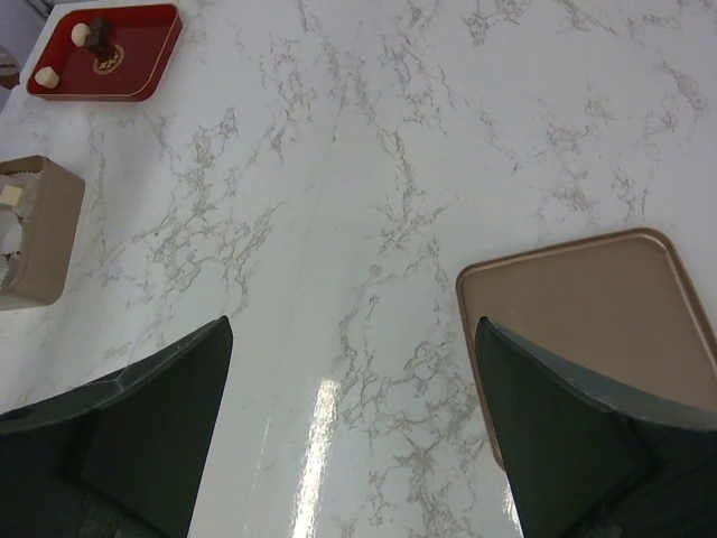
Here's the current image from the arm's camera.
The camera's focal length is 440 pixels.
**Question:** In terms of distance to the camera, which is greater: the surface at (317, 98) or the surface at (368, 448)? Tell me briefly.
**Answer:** Farther: the surface at (317, 98)

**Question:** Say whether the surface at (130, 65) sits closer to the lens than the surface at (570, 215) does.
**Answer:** No.

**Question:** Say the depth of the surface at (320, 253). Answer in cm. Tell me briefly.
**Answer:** Estimated at 46.4 centimeters.

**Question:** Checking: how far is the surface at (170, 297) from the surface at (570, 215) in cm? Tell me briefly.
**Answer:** 42.9 centimeters or so.

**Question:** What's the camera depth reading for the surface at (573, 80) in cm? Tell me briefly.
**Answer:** Somewhere near 45.5 centimeters.

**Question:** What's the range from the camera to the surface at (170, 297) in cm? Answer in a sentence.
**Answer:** It's 49.5 centimeters away.

